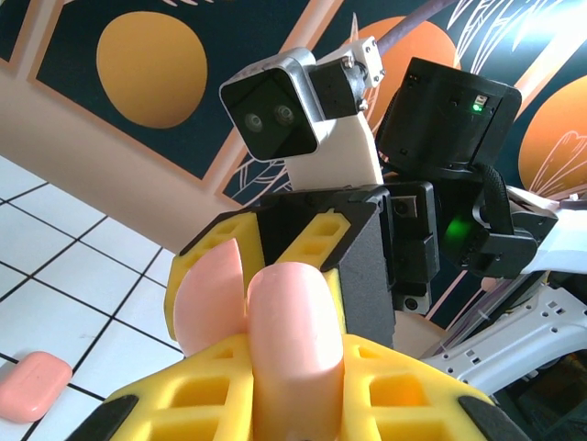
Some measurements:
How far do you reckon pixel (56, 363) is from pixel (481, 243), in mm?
367 mm.
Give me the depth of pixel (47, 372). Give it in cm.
31.6 cm.
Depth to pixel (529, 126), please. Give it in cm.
62.4 cm.
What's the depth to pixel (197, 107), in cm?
60.5 cm.
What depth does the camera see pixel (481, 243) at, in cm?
22.8 cm.
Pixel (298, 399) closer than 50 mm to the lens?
No.
